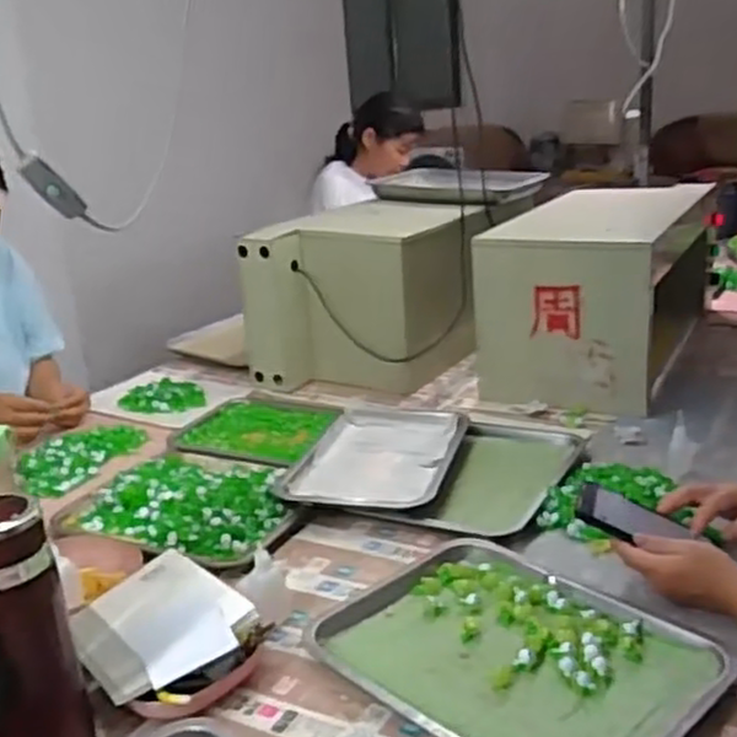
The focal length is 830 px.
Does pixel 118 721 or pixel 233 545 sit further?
pixel 233 545

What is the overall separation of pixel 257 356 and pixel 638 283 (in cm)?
67.5

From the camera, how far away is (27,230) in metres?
2.36

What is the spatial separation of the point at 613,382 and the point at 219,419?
61.2 cm

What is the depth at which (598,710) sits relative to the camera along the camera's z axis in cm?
68.9

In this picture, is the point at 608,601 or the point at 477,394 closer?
the point at 608,601

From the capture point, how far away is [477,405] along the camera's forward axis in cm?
135.9

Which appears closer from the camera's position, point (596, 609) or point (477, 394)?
point (596, 609)

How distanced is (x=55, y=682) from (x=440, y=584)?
384 mm

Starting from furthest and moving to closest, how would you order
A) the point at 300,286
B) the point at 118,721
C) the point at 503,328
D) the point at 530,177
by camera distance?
the point at 530,177, the point at 300,286, the point at 503,328, the point at 118,721

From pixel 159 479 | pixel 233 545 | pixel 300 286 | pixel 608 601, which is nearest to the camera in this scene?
pixel 608 601

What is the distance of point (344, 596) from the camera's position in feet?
2.85

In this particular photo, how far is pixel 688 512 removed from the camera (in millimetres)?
903

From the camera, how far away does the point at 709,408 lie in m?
1.22

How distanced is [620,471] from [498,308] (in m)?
0.37

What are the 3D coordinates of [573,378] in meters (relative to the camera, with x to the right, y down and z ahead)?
(0.316, 0.016, 1.271)

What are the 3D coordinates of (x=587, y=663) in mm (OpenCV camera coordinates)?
(196, 265, 728)

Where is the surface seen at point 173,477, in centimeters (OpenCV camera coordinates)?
(-25.7, 14.5, 112.6)

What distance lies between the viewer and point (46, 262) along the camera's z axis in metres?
2.42

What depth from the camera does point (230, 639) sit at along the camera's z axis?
72.4cm

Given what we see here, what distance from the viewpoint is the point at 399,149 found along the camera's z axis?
221.6 centimetres

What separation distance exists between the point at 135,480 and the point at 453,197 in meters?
0.78

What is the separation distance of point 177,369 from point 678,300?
93.3cm
